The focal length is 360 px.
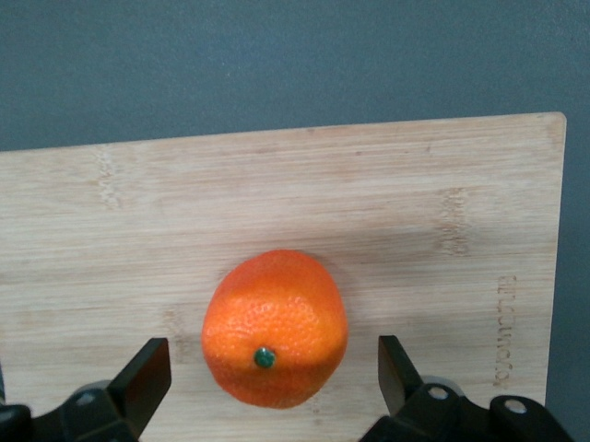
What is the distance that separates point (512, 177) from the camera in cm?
18.3

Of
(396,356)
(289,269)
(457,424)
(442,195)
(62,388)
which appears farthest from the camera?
(62,388)

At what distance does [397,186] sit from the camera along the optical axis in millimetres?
186

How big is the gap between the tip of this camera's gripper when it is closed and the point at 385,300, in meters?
0.071

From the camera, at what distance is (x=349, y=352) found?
0.673 feet

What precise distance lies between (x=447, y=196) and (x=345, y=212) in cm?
5.4

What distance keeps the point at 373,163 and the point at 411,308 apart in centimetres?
8.3

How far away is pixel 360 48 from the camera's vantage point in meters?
0.186

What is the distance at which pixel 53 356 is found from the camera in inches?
8.38

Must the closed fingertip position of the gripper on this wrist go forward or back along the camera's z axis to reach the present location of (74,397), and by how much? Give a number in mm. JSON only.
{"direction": "back", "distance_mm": 60}

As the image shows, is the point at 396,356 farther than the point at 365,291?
No

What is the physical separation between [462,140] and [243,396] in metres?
0.160

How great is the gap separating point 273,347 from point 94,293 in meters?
0.122

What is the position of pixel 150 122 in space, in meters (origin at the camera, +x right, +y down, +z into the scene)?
(-0.081, -0.056, 0.196)

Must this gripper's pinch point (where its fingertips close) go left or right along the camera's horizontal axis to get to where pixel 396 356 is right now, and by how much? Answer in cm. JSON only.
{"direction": "right", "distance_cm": 4.6}

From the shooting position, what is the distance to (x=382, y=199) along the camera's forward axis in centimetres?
18.8

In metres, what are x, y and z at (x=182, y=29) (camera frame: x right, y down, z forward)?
(-0.061, -0.103, 0.186)

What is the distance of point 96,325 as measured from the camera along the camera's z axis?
0.208m

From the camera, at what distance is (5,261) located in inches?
7.95

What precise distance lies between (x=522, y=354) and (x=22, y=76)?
12.54 inches

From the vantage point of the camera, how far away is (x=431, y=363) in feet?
0.672

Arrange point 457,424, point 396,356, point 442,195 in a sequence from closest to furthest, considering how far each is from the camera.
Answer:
1. point 457,424
2. point 396,356
3. point 442,195

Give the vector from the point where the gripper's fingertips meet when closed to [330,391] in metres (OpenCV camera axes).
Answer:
(0.030, 0.037, 0.046)

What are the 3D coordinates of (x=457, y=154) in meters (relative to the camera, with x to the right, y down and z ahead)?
(0.082, -0.036, 0.182)

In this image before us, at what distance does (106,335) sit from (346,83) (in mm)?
198

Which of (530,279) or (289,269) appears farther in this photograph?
(530,279)

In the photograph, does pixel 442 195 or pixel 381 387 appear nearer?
pixel 381 387
